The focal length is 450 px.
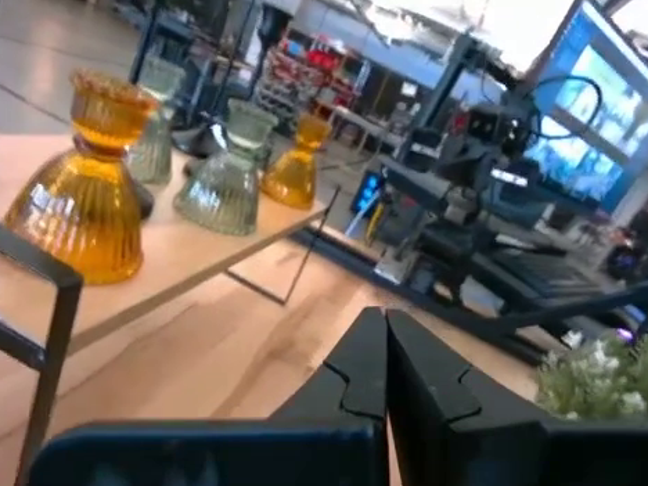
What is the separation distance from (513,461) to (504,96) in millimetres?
655

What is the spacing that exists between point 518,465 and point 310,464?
20mm

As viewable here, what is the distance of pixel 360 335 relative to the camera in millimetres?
89

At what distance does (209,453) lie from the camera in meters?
0.036

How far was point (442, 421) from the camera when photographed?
61 millimetres

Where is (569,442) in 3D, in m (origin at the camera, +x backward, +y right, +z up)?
(-0.034, 0.019, -0.016)

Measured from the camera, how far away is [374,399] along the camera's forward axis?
0.064 metres

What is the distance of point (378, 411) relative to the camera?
0.200 feet

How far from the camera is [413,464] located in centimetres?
7.7

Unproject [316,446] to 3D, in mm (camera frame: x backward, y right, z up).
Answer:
(-35, -1, -16)

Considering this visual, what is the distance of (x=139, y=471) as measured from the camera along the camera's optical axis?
37mm

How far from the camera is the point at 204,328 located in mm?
426

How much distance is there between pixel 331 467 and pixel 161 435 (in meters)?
0.014

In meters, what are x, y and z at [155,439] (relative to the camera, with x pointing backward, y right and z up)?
(-0.036, -0.013, -0.016)

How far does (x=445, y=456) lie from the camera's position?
6.1 centimetres
